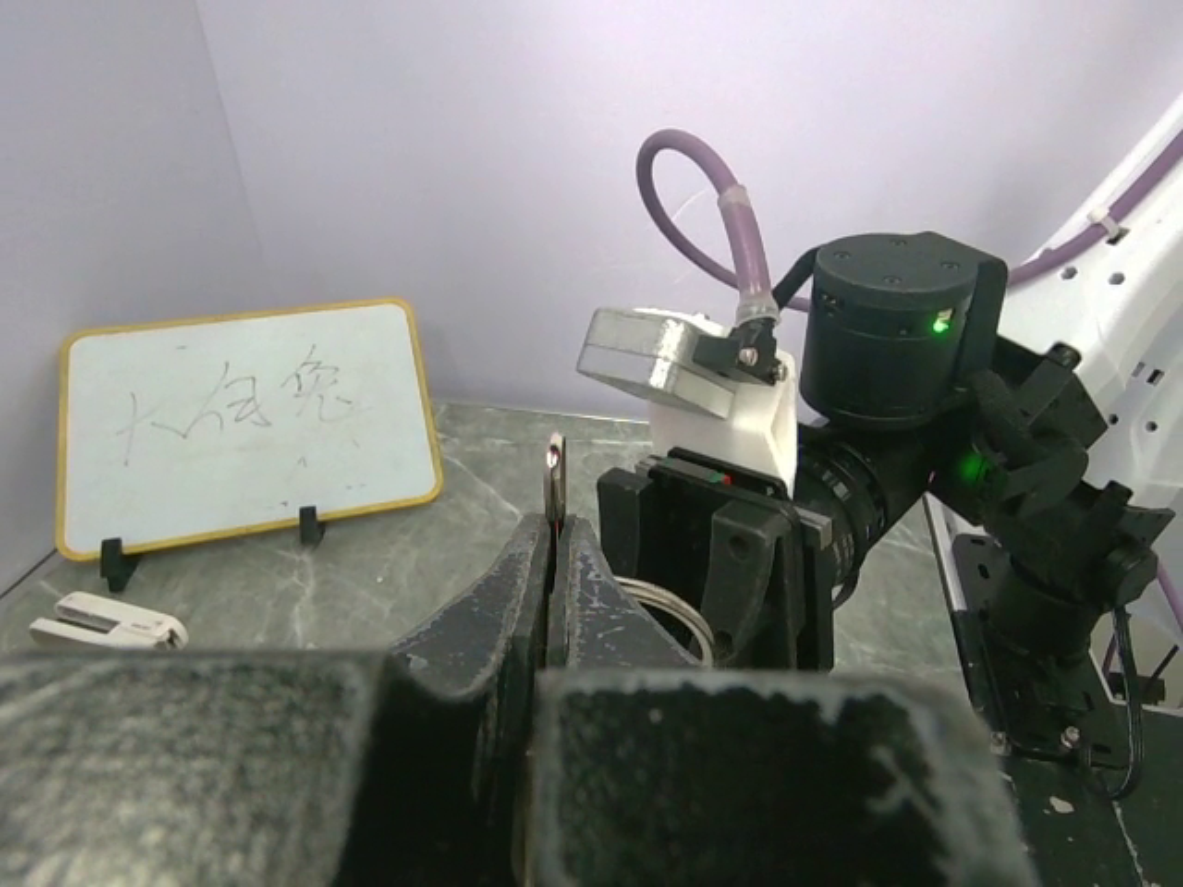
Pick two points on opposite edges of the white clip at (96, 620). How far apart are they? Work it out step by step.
True span ≈ 10.1 cm
Endpoints: (38, 619), (180, 622)
Span in pixels = √((180 - 38)² + (622 - 619)²) = 142 px
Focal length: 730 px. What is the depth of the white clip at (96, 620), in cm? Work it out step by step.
Depth = focal length · true span / span in pixels = 730 · 10.1 / 142 = 51.9 cm
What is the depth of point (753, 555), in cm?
21.9
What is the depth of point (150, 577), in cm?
57.6
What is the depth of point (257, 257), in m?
0.81
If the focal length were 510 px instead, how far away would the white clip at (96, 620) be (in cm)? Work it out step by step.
Depth = focal length · true span / span in pixels = 510 · 10.1 / 142 = 36.3 cm
